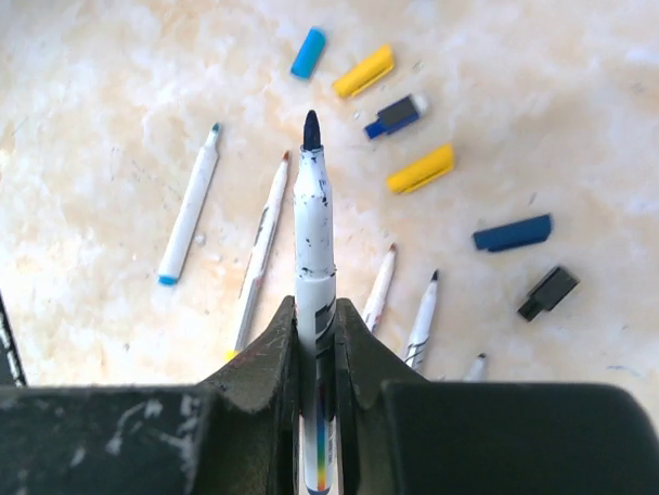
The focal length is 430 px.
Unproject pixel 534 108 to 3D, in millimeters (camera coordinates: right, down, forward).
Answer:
(120, -82, 246)

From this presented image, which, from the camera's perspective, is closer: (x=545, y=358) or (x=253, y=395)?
(x=253, y=395)

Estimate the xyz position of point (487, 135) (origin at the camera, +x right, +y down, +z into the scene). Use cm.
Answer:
(9.4, -6.7, 25.0)

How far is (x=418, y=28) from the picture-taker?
26.5 cm

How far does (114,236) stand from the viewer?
30.0cm

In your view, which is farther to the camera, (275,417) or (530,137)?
(530,137)

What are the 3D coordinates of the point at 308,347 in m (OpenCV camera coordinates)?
(-0.005, 0.026, 0.110)

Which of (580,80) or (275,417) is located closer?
(275,417)

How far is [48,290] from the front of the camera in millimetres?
308

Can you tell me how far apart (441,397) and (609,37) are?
0.289 m

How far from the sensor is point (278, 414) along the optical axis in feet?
0.213

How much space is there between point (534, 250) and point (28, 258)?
0.349 m

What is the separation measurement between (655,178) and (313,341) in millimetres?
227

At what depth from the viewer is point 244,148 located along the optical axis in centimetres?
28.4

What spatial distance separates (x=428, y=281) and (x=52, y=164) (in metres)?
0.287

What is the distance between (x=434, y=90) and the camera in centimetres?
26.0

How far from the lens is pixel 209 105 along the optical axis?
293 millimetres

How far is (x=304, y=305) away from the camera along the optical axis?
4.16 inches

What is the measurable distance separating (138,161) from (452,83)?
0.219 metres

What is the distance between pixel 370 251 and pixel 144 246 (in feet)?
0.513

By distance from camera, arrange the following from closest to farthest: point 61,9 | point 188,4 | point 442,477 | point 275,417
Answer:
1. point 442,477
2. point 275,417
3. point 188,4
4. point 61,9

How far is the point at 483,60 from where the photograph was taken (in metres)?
0.255

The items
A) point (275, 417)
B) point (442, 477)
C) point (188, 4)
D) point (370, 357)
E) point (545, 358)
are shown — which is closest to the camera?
point (442, 477)
